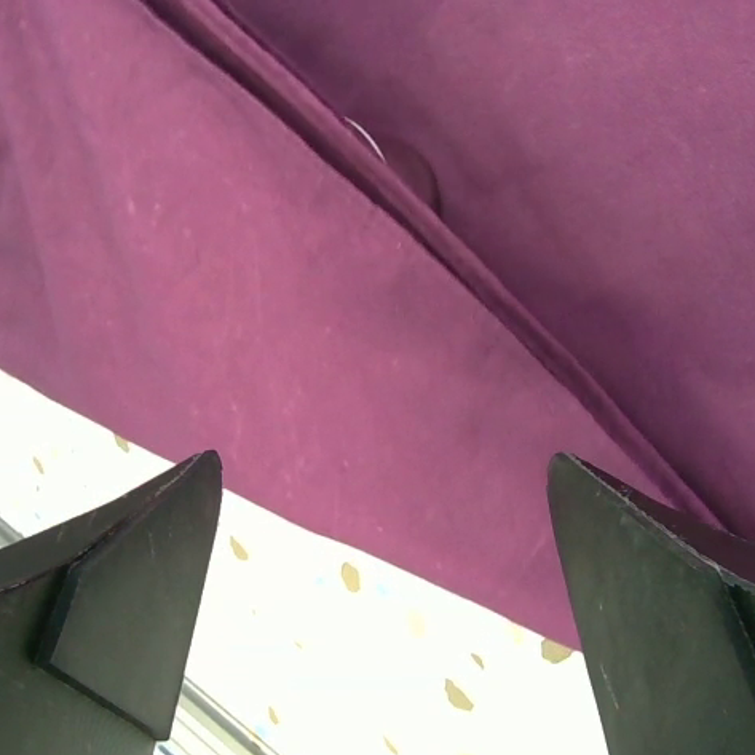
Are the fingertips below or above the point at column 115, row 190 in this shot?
below
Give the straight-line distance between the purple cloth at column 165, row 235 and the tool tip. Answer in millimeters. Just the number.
164
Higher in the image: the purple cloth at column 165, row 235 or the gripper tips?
the purple cloth at column 165, row 235
